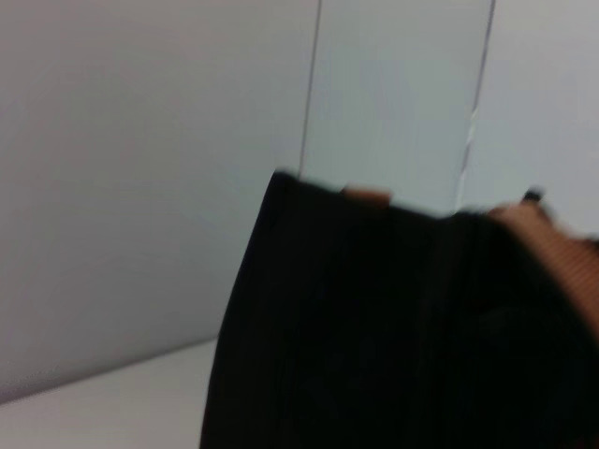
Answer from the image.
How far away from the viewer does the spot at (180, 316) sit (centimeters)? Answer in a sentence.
The distance between the lens and the spot at (180, 316) is 54.9cm.
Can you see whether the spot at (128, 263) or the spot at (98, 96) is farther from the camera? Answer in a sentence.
Of the spot at (128, 263) and the spot at (98, 96), the one farther from the camera is the spot at (128, 263).
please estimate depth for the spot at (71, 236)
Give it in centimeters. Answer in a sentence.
In camera coordinates, the spot at (71, 236) has a depth of 43.1cm.
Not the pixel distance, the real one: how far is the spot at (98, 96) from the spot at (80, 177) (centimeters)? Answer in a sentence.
As the crow flies, the spot at (98, 96) to the spot at (80, 177) is 6.0cm.
